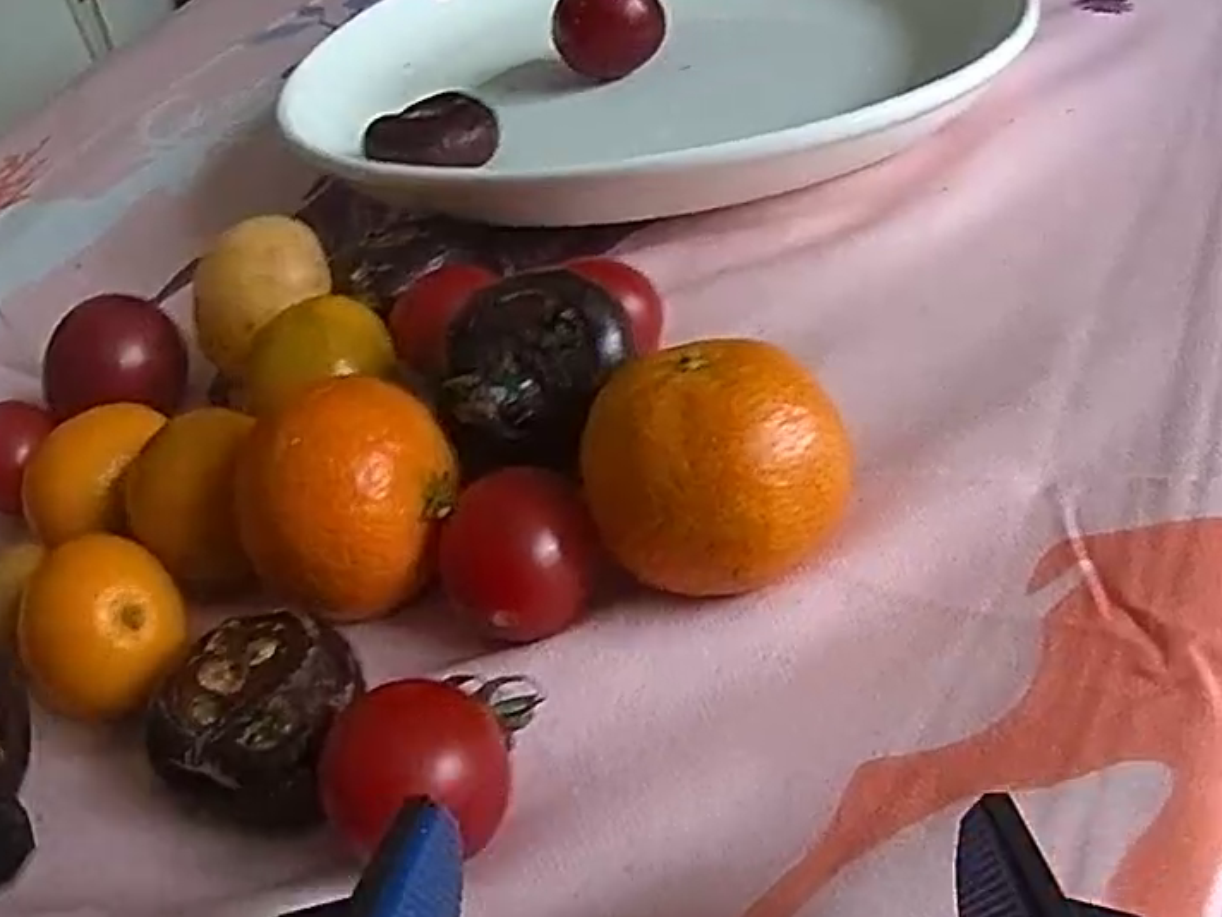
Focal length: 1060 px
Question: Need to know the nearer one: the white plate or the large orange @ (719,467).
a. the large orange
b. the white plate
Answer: a.

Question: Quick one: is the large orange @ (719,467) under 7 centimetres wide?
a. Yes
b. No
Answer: a.

